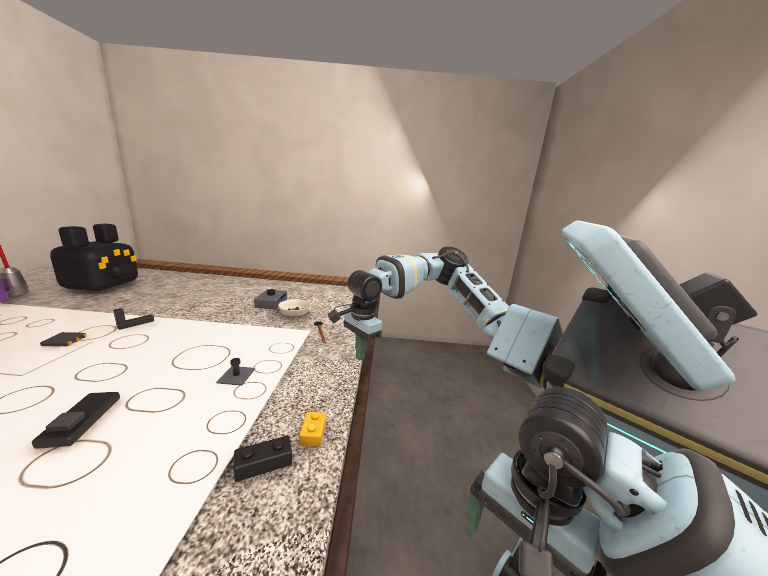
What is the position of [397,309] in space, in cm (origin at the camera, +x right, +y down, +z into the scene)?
(13.9, 22.1, 289.7)

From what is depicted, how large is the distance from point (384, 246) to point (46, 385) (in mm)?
2224

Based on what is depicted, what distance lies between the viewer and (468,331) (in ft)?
9.677

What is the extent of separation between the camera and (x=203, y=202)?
262.9 cm

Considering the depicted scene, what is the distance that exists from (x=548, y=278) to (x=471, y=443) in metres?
1.369

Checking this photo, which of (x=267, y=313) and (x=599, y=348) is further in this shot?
(x=267, y=313)

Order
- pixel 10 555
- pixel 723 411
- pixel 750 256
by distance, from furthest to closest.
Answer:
pixel 750 256 → pixel 10 555 → pixel 723 411

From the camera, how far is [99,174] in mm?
2368

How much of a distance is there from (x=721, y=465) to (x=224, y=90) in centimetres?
326.7

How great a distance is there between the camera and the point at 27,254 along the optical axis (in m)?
1.940

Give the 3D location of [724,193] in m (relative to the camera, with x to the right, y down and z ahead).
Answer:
(1.321, -0.367, 1.094)

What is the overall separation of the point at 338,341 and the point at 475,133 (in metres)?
2.139

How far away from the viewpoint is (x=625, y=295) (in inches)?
13.22

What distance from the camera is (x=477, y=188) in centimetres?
252.7

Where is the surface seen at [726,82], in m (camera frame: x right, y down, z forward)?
(1.361, -0.817, 1.120)

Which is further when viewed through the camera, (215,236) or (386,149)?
(215,236)

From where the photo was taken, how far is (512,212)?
2.580 metres

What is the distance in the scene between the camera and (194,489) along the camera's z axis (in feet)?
2.040

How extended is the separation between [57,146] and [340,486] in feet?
10.023

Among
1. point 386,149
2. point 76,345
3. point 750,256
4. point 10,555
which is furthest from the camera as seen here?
point 386,149

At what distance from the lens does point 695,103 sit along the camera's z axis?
1231mm

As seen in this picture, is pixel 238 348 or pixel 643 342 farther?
pixel 238 348

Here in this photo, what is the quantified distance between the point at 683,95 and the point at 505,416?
199.2 centimetres
